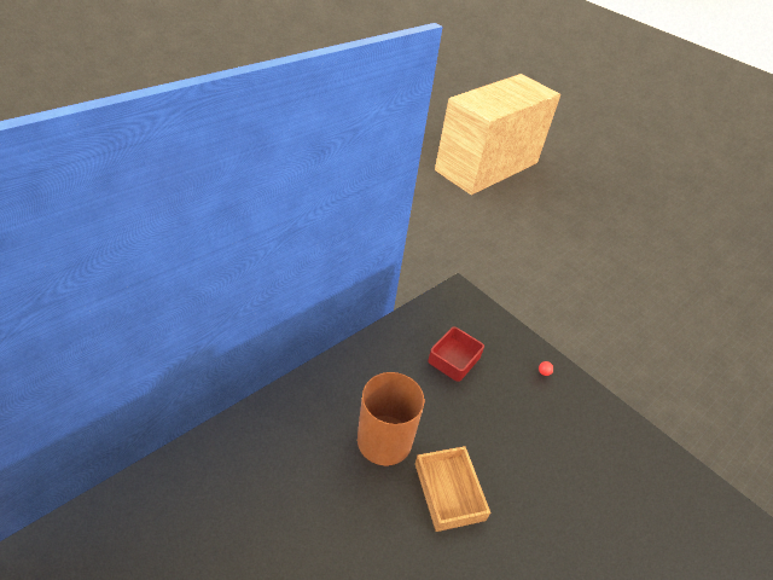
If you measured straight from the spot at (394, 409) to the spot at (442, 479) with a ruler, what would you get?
134 millimetres.

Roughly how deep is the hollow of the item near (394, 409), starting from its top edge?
118 millimetres.

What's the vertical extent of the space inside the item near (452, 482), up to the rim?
24 millimetres.

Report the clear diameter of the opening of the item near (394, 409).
89 millimetres.

